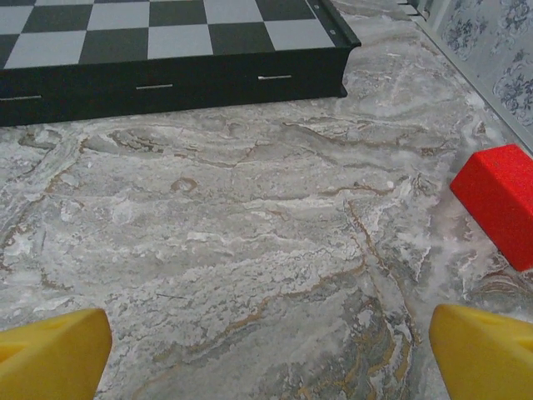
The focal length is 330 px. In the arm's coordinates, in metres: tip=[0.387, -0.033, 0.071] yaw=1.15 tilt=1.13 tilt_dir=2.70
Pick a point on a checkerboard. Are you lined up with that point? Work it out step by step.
Checkerboard: at (166, 50)
Where the gripper would land, going straight down: (266, 367)
Error right in the picture ≈ -0.063 m
Error up in the picture ≈ 0.169 m
Picture right, in the arm's axes = (cos(yaw), sin(yaw)) = (cos(1.15), sin(1.15)) = (0.408, 0.913)
Picture up, in the arm's axes = (-sin(yaw), cos(yaw)) = (-0.913, 0.408)
Move = error right × picture right + error up × picture up = -0.063 × (0.408, 0.913) + 0.169 × (-0.913, 0.408) = (-0.180, 0.011) m
Goal = tip + move = (0.387, -0.033) + (-0.180, 0.011) = (0.207, -0.022) m
Distance to move = √((-0.180)² + 0.011²) = 0.180 m
Lined up (within 0.02 m)? 0.180 ≥ 0.02, so no
